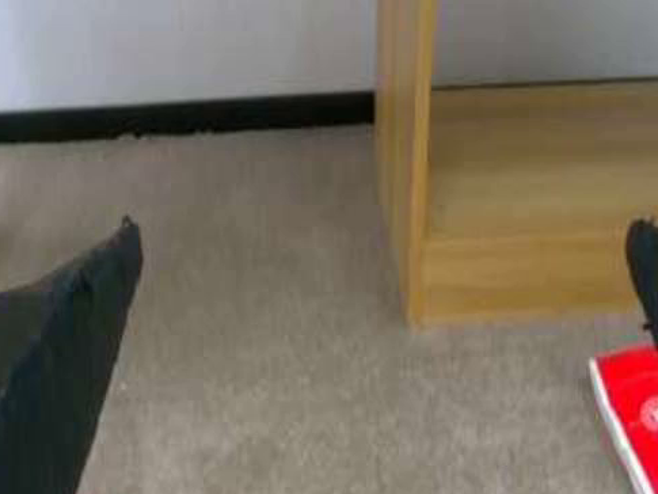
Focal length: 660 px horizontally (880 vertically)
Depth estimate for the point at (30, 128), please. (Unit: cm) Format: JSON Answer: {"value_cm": 118.3}
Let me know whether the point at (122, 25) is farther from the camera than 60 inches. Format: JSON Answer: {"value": false}
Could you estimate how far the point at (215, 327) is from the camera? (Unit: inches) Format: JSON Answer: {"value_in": 32.4}
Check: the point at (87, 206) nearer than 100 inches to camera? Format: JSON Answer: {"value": true}
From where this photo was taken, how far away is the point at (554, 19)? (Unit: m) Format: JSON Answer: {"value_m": 1.176}
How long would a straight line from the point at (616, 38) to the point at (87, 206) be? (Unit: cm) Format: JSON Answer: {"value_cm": 95.5}
